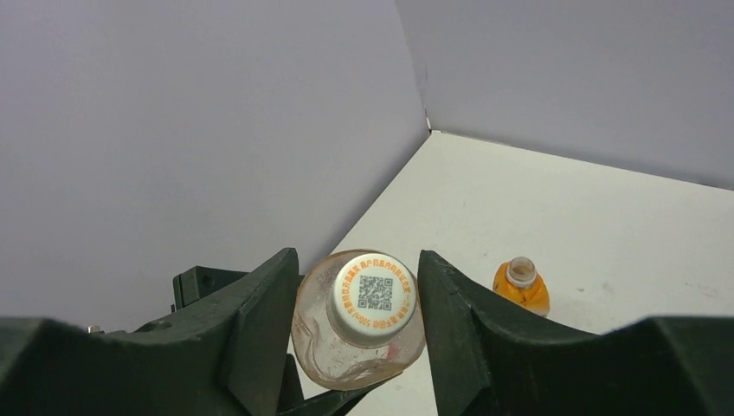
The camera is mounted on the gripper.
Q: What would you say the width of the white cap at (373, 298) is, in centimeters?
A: Around 2.9 cm.
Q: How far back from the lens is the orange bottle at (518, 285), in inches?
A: Around 16.4 in.
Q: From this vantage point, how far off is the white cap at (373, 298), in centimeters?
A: Around 13.2 cm.
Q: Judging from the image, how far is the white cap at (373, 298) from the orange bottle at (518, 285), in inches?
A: Around 13.2 in.
